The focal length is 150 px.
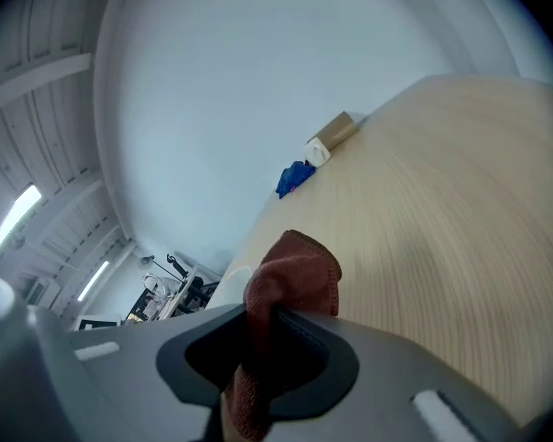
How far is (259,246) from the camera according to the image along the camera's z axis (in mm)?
465

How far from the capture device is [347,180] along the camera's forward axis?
33.3 cm

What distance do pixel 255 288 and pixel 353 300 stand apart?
112 millimetres

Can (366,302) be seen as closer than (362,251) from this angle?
Yes

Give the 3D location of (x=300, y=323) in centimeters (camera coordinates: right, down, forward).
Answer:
(1.5, 5.8, 7.5)

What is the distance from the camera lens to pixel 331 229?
0.259 meters

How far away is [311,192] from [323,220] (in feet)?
0.579

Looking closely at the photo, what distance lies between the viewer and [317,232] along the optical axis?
11.28 inches

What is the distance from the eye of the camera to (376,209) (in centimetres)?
20.5

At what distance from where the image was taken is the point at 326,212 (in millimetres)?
312

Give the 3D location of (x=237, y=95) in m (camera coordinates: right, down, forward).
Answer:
(-0.172, -0.610, 0.601)

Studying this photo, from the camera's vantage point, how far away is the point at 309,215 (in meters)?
0.360

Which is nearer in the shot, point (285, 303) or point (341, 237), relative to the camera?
point (285, 303)

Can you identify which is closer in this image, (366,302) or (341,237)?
(366,302)

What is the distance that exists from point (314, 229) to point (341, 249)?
0.100 metres

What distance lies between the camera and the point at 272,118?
65.1cm

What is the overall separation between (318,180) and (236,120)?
1.843 ft
